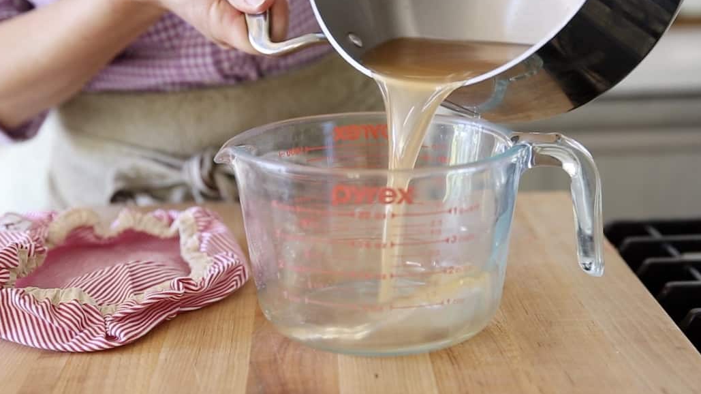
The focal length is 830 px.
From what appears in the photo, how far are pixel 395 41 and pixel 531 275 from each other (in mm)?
248

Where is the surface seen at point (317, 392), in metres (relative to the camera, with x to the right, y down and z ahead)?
(-0.02, 0.14, 0.58)

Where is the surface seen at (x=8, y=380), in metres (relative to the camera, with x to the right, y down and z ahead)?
(-0.25, 0.14, 0.61)

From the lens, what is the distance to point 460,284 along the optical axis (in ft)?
2.09

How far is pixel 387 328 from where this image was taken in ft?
2.02

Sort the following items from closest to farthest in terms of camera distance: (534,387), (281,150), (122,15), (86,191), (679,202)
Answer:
(534,387), (281,150), (122,15), (86,191), (679,202)

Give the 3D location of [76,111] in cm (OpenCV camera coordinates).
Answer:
(-36, -11, 110)

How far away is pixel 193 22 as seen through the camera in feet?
2.47

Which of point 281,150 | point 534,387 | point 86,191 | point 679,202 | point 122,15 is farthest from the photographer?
point 679,202

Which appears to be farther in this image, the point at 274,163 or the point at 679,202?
the point at 679,202

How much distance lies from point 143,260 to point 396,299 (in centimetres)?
26

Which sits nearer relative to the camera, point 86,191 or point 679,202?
point 86,191

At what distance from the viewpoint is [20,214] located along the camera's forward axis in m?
0.83

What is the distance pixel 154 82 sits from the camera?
1.04 metres

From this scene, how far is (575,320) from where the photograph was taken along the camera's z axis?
0.68 metres

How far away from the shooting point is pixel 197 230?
808 mm

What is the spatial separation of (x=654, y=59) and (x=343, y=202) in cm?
123

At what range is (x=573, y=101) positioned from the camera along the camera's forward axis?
2.13ft

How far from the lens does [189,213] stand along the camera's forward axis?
83 cm

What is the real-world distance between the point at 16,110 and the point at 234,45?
45 centimetres

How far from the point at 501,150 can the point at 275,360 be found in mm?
243

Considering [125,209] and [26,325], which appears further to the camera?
[125,209]

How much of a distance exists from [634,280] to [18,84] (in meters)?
0.72
